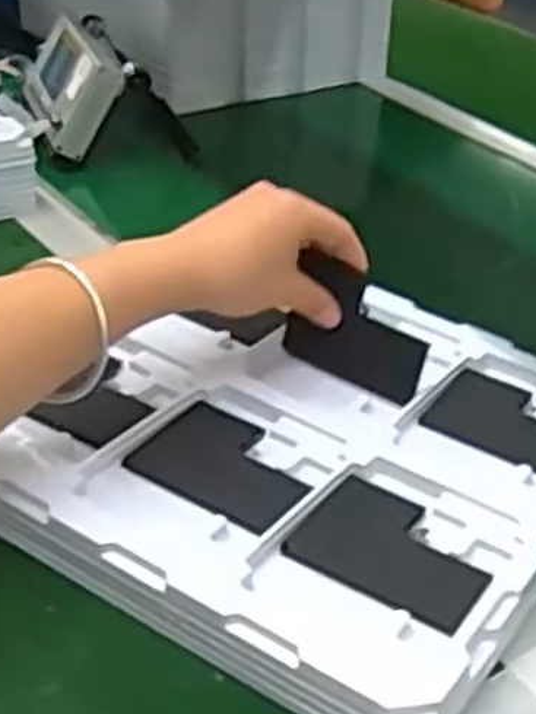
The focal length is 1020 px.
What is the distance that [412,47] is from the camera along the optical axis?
4.425 feet

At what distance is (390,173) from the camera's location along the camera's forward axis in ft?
3.442

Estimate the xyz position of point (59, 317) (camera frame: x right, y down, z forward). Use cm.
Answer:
(-9.3, -1.8, 46.9)

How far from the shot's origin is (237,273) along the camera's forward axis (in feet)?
1.763

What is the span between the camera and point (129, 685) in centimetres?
43.0

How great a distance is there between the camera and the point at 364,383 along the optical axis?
590mm

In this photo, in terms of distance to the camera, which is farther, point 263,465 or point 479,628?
point 263,465

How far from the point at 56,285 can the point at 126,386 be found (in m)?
0.114

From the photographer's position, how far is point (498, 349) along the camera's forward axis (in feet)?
2.009

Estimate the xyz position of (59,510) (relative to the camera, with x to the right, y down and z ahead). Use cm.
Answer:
(-9.5, 7.1, 47.8)

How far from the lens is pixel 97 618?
457mm

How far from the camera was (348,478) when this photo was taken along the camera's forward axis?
51.5 centimetres

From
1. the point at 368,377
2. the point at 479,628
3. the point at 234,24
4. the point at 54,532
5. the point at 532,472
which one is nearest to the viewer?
the point at 479,628

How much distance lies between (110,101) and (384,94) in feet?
1.241

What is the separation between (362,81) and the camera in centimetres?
112.3

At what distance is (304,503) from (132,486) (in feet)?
0.280

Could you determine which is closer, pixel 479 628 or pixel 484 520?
pixel 479 628

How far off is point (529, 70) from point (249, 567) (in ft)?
3.563

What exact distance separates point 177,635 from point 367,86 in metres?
0.815

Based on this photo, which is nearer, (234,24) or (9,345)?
(9,345)

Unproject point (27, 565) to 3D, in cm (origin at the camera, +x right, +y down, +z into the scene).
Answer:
(-11.1, 9.7, 48.1)

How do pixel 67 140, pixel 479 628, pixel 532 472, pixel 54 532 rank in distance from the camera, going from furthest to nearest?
pixel 67 140, pixel 532 472, pixel 54 532, pixel 479 628

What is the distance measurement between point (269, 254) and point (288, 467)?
0.368 ft
